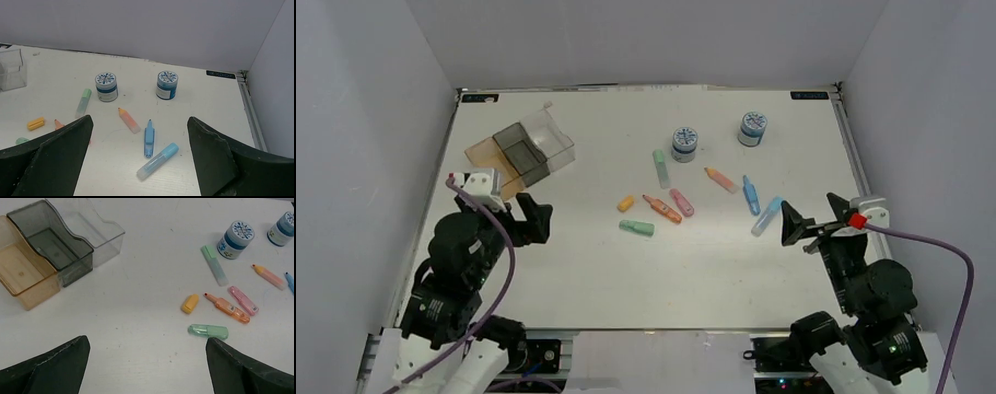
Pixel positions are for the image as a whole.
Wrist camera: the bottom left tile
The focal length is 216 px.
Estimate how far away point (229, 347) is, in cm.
11.9
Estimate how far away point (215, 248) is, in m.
0.568
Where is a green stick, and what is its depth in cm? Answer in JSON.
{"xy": [207, 330], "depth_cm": 44.8}
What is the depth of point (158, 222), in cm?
56.0
